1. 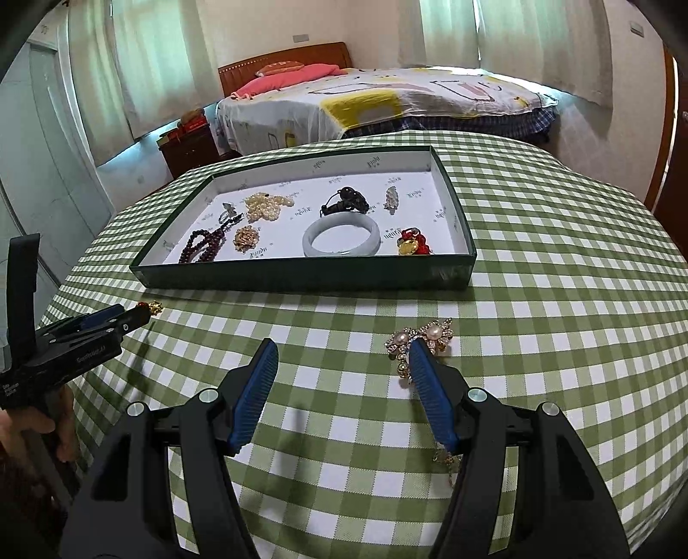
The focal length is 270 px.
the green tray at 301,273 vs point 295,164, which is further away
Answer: point 295,164
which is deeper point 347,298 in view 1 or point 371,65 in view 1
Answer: point 371,65 in view 1
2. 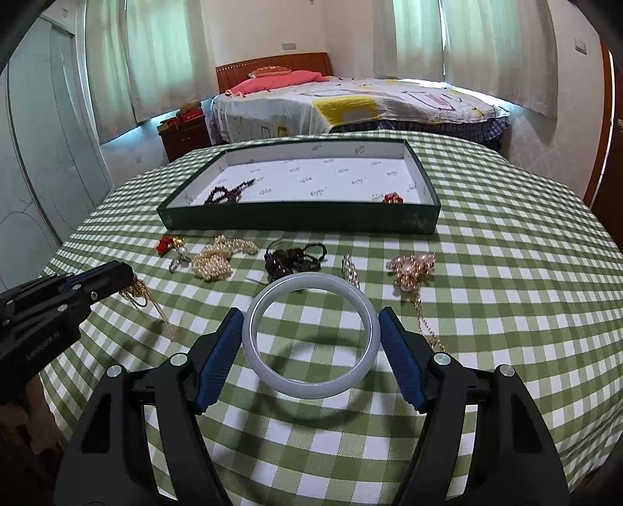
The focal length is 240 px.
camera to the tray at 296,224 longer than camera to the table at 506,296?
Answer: Yes
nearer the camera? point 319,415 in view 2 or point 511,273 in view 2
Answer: point 319,415 in view 2
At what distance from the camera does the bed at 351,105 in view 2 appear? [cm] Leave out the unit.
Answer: 61.2
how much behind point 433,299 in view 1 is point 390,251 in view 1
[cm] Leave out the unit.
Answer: 3.9
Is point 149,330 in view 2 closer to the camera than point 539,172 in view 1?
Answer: Yes
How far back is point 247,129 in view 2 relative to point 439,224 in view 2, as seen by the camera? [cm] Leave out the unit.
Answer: 90.9
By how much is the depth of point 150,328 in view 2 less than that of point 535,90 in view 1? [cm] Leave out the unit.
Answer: 74.3
